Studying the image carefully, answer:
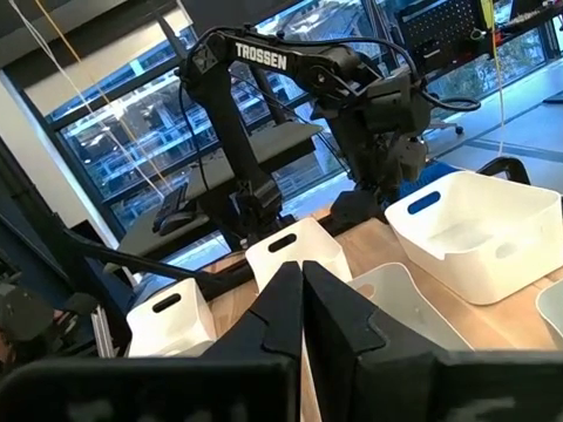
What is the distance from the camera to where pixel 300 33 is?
11.280 feet

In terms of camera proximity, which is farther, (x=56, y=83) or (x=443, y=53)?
(x=56, y=83)

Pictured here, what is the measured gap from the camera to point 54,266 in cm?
281.3

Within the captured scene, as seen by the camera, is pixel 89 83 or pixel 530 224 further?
pixel 89 83

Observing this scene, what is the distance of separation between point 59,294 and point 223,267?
8.100 ft

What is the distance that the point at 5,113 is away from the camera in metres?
2.999

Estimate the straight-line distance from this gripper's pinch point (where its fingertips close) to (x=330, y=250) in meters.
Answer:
0.455

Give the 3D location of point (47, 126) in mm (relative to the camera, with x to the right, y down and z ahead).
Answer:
(-2083, -756, 3260)

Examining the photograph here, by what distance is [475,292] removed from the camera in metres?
0.434

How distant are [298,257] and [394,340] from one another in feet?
1.924

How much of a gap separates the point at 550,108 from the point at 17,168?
3648mm

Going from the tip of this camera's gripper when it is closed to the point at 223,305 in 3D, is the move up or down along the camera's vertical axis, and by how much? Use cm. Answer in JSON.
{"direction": "down", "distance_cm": 16.3}

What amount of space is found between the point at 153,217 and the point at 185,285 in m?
0.799

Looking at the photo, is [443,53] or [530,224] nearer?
[530,224]

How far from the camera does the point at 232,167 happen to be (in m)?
0.705

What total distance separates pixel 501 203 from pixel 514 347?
0.228 m

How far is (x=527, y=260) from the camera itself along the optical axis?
0.421m

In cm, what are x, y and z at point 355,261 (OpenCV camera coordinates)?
(12.6, 8.7, 65.3)

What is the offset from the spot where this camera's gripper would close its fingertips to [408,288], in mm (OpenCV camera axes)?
(138, 70, 326)

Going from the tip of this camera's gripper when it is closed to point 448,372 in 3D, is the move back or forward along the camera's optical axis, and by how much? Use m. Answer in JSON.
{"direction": "back", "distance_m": 0.074}

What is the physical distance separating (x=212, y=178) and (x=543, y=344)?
3.125 ft

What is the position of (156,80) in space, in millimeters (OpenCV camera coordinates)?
(-1114, -1163, 3315)

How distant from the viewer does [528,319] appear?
0.397 m

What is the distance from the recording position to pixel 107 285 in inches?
30.00

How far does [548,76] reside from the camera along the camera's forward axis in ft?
12.341

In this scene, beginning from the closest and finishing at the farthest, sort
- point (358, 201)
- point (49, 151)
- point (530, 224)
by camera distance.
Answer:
point (530, 224)
point (358, 201)
point (49, 151)

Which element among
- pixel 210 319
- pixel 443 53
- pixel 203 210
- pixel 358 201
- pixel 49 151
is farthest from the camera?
pixel 49 151
